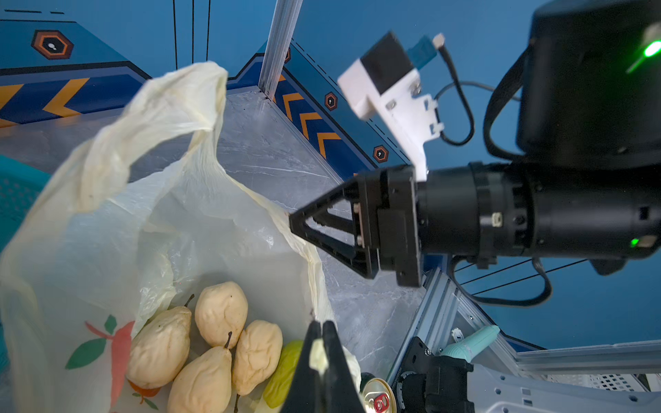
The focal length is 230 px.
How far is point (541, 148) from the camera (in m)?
0.12
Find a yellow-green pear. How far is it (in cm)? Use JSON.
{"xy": [285, 371], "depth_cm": 28.8}
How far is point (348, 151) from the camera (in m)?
0.68
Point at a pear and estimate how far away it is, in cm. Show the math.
Position in the image: (214, 321)
Edges: (194, 311), (246, 316)
Size in the image = sqrt((246 - 194)**2 + (316 - 311)**2) = 52 px
Physical size ~ 6.3 cm
Distance from the camera = focal length * physical size / size in the image = 230 * 6.3 / 52 = 27.9 cm
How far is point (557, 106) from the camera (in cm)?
11.3
